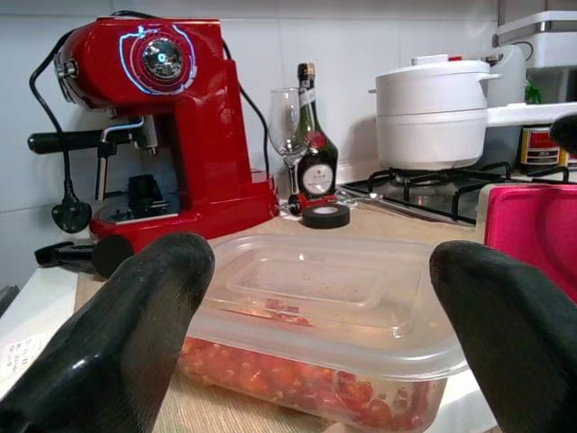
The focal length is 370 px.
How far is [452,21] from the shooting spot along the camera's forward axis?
2.931 feet

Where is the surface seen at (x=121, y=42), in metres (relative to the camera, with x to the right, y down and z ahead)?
(-0.203, -0.208, 0.431)

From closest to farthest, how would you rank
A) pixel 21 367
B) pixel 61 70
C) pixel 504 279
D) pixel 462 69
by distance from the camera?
pixel 504 279 → pixel 21 367 → pixel 61 70 → pixel 462 69

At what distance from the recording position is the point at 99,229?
0.496 metres

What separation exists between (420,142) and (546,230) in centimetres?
41.3

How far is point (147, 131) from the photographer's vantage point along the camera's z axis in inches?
20.94

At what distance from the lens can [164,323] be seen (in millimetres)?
73

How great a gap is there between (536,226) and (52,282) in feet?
1.571

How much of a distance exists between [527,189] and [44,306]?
17.16 inches

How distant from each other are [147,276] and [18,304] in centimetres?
39.9

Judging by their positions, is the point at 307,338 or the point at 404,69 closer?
the point at 307,338

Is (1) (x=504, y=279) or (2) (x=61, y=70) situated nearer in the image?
(1) (x=504, y=279)

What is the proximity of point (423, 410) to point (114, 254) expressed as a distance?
35.8cm

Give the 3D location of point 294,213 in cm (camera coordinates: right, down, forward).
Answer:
(0.4, -0.7, 60.8)

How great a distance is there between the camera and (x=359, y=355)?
5.92 inches

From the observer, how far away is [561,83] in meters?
1.088

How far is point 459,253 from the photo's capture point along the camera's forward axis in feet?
0.296

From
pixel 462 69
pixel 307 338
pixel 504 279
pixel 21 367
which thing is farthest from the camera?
pixel 462 69

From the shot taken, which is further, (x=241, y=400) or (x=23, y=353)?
(x=23, y=353)

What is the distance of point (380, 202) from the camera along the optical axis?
2.024 feet

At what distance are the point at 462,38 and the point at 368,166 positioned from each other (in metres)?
0.419

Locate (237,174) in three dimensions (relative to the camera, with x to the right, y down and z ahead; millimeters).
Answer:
(-77, -61, 520)

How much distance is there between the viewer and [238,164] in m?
0.520
